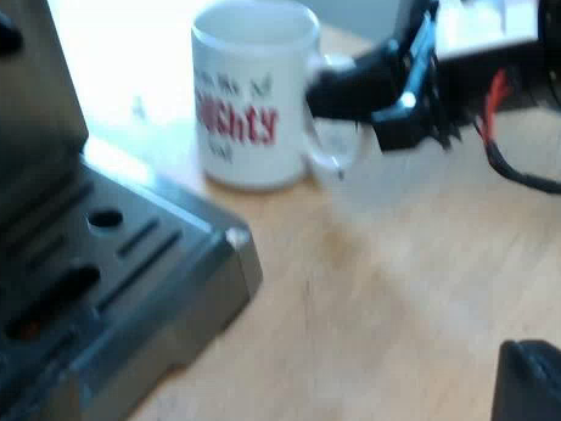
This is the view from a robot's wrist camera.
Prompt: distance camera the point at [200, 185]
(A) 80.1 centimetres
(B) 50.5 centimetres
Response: B

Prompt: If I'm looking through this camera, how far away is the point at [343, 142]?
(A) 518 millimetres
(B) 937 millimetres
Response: A

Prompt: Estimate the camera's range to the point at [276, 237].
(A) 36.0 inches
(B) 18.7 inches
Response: B

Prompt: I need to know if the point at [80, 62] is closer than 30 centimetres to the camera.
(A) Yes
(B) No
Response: B

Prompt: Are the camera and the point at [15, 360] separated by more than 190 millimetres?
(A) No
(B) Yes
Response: B

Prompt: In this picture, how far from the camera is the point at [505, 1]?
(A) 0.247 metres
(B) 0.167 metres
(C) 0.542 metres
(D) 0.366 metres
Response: D

